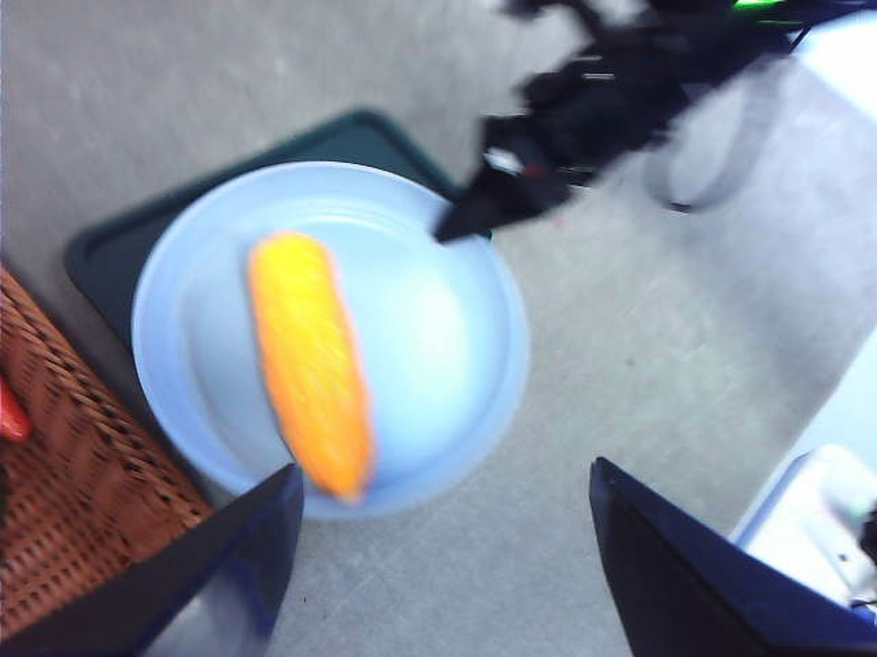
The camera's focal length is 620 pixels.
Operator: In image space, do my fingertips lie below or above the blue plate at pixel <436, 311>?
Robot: Below
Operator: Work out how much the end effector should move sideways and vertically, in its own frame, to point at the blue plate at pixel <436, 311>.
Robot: Left by 0.9 centimetres and down by 6.1 centimetres
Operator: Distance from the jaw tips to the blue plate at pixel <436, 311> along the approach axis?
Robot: Around 28.2 centimetres
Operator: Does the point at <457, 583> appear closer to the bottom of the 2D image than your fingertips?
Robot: Yep
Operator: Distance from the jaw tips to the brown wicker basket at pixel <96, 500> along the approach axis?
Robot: Around 17.0 centimetres
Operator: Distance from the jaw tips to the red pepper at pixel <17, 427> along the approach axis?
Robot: Around 18.5 centimetres
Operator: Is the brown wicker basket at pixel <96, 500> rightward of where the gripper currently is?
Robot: Nope
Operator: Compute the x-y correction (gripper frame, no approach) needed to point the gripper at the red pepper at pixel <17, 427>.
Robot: Left by 22.8 centimetres and down by 9.3 centimetres
